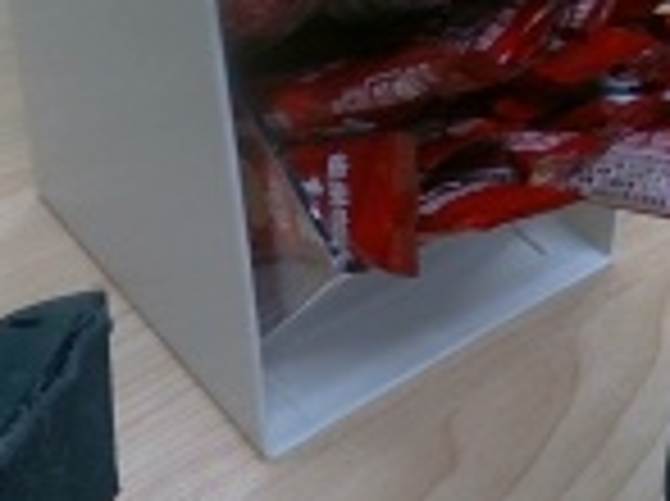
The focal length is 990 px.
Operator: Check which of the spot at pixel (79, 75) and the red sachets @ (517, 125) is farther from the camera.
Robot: spot at pixel (79, 75)
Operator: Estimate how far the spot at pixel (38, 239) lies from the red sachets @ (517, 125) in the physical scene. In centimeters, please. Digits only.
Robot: 16.0
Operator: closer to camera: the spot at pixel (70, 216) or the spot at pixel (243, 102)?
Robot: spot at pixel (243, 102)
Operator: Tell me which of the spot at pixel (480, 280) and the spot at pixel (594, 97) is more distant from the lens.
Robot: spot at pixel (480, 280)
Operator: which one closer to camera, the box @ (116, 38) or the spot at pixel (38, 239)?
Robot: box @ (116, 38)
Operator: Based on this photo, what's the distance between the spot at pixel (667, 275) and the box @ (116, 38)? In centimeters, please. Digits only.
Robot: 19.1
